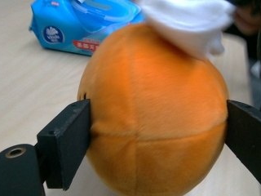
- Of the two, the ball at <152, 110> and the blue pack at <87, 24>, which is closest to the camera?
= ball
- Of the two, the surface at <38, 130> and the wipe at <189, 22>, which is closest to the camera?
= wipe at <189, 22>
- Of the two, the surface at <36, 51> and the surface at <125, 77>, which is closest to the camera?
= surface at <125, 77>
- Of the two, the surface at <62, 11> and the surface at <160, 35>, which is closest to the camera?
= surface at <160, 35>
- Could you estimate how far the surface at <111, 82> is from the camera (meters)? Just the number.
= 0.079
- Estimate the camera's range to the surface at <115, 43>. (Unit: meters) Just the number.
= 0.088
